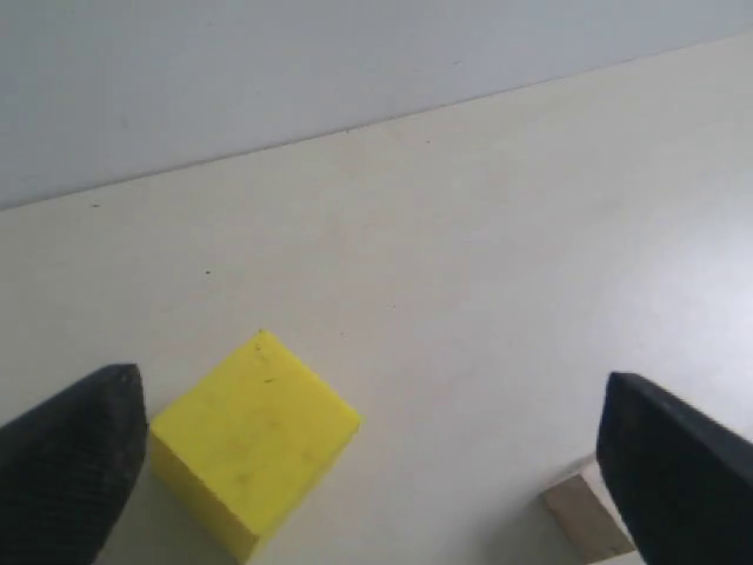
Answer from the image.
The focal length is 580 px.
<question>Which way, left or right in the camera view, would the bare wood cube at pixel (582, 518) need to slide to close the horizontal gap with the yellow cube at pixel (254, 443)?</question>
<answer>Left</answer>
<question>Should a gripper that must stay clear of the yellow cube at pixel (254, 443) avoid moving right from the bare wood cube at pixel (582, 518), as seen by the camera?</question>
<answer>No</answer>
